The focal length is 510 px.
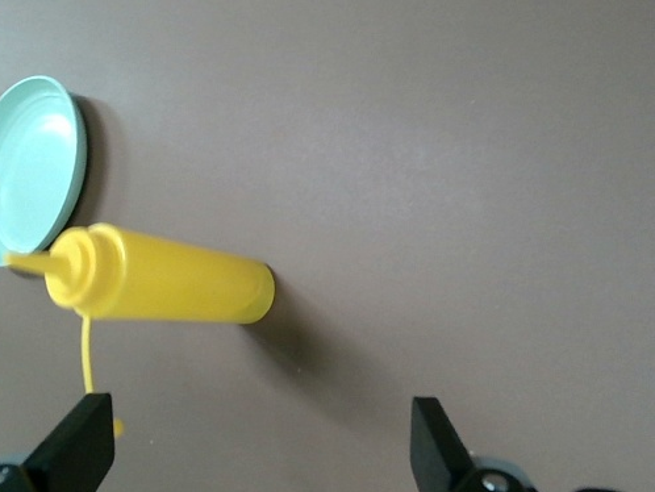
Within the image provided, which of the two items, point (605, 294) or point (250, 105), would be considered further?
point (250, 105)

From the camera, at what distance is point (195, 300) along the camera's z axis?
288mm

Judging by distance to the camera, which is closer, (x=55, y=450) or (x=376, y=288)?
(x=55, y=450)

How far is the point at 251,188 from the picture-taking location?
38.0cm

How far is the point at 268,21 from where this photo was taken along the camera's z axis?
0.40m

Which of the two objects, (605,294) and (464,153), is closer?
(605,294)

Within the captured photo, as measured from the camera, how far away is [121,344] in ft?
1.39

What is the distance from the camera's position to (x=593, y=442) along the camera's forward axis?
260mm

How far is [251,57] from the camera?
1.309ft

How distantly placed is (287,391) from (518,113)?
226 millimetres

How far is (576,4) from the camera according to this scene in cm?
29.1

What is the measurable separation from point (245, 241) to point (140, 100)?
7.48 inches

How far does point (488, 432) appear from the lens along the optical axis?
0.921 ft

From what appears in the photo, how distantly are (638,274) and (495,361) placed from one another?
83mm

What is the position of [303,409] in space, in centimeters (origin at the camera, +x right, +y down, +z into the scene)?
(-1.6, 10.6, 33.5)

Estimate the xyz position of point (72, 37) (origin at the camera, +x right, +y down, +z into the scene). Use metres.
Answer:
(-0.276, -0.226, 0.524)

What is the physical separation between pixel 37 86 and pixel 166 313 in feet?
1.23
